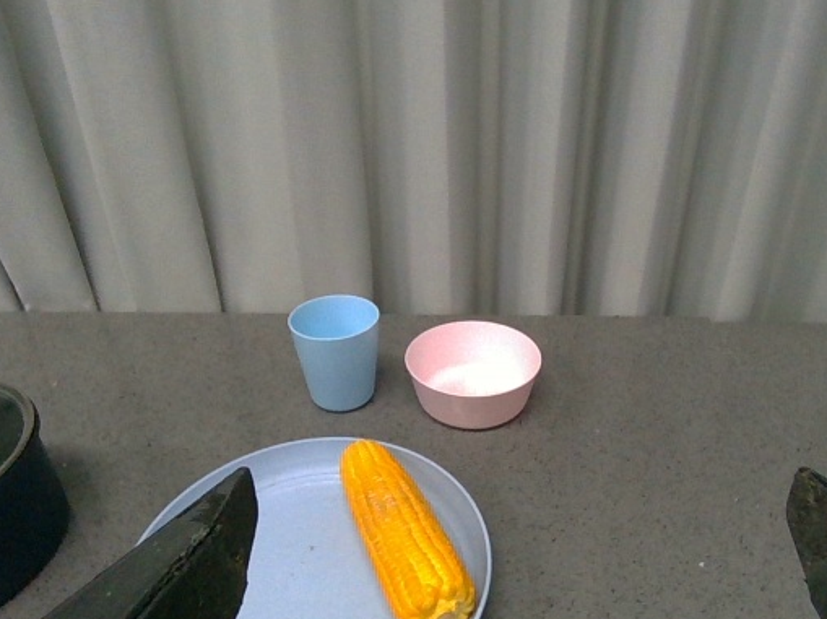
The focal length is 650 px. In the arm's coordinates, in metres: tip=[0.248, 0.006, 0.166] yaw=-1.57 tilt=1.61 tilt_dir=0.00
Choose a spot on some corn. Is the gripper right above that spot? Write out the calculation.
Corn: at (405, 538)
Going straight down, the gripper lands: below the image
Gap right in the image ≈ -0.043 m
Gap up in the image ≈ 0.207 m
Image right, in the arm's axes = (cos(yaw), sin(yaw)) = (cos(-1.57), sin(-1.57)) = (0.001, -1.000)
Image up, in the arm's axes = (-sin(yaw), cos(yaw)) = (1.000, 0.001)
Move = gap right * image right + gap up * image up = -0.043 * (0.001, -1.000) + 0.207 * (1.000, 0.001) = (0.207, 0.043) m
Target = tip + move = (0.248, 0.006) + (0.207, 0.043) = (0.455, 0.049) m
Distance to move = sqrt(0.207^2 + 0.043^2) = 0.211 m
Lined up (within 0.02 m)? 0.211 >= 0.02, so no
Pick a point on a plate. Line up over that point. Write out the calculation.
Plate: at (296, 608)
Going straight down, the gripper lands: below the image
Gap right in the image ≈ -0.112 m
Gap up in the image ≈ 0.195 m
Image right, in the arm's axes = (cos(yaw), sin(yaw)) = (cos(-1.57), sin(-1.57)) = (0.001, -1.000)
Image up, in the arm's axes = (-sin(yaw), cos(yaw)) = (1.000, 0.001)
Move = gap right * image right + gap up * image up = -0.112 * (0.001, -1.000) + 0.195 * (1.000, 0.001) = (0.195, 0.112) m
Target = tip + move = (0.248, 0.006) + (0.195, 0.112) = (0.443, 0.118) m
Distance to move = sqrt(0.195^2 + 0.112^2) = 0.225 m
Lined up before the move (within 0.02 m)? 0.225 >= 0.02, so no
